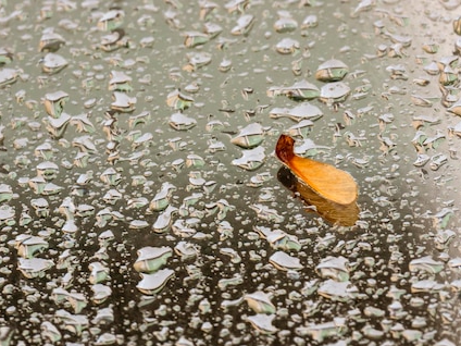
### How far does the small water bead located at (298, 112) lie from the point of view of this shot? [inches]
16 in

